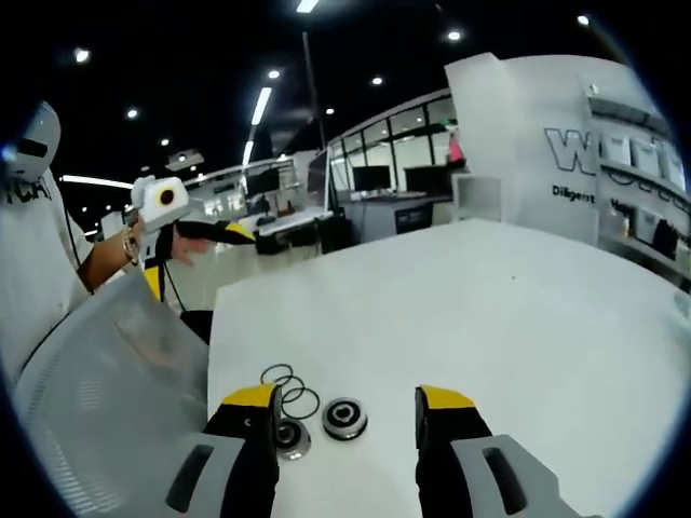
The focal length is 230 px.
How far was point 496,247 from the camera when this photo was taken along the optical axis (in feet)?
1.94

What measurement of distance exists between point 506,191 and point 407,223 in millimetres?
1145

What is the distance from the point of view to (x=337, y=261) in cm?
64.3

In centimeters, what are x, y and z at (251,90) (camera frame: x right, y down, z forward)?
(-143.6, -274.2, 231.0)

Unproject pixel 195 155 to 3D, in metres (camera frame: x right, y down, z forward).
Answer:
(-3.063, -2.408, 3.376)

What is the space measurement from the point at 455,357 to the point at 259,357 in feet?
0.87

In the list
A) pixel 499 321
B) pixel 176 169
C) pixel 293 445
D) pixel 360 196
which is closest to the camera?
pixel 293 445

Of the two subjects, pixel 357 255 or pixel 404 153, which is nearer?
pixel 357 255

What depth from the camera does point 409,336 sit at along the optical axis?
11.99 inches

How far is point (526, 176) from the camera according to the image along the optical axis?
1.58 metres

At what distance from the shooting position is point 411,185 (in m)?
3.40

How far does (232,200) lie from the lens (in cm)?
474.3

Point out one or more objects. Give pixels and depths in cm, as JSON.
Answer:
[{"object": "wheels", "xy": [288, 437], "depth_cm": 15.9}]

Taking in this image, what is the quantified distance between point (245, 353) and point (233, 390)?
7.4 centimetres

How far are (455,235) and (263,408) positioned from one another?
817mm

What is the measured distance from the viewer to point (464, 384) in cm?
20.7

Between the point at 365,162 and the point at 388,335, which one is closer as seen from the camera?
the point at 388,335

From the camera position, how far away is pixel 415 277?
477 mm
